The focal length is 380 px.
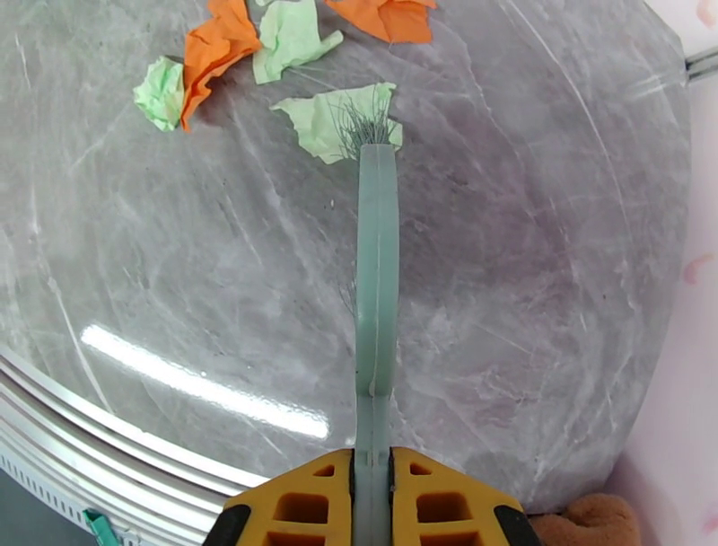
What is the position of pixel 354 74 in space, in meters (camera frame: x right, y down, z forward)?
(-0.010, -0.148, 0.253)

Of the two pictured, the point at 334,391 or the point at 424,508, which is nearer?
the point at 424,508

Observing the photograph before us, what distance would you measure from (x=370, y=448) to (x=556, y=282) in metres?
0.268

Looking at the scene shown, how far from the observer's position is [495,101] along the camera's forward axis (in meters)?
0.273

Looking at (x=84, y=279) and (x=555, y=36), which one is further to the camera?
(x=555, y=36)

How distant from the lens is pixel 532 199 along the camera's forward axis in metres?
0.283

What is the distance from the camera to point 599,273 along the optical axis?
300 millimetres

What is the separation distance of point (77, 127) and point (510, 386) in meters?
0.420

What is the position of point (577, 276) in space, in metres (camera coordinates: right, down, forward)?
(0.183, 0.002, 0.295)

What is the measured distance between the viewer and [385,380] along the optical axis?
3.13 inches

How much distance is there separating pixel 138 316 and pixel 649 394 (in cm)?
51.8

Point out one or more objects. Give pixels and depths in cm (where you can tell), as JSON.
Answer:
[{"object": "bristles", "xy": [363, 130]}, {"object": "mint scrap", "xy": [327, 120], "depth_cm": 25.0}, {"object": "teal brush handle", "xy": [376, 269], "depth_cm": 7.8}]

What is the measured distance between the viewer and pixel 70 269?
22.3cm

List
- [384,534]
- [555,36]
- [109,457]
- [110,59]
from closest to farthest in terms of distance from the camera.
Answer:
[384,534]
[110,59]
[109,457]
[555,36]

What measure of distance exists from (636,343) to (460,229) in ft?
0.801

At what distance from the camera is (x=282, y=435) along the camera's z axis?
260 millimetres

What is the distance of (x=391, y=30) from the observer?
251mm

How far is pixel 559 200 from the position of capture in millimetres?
288
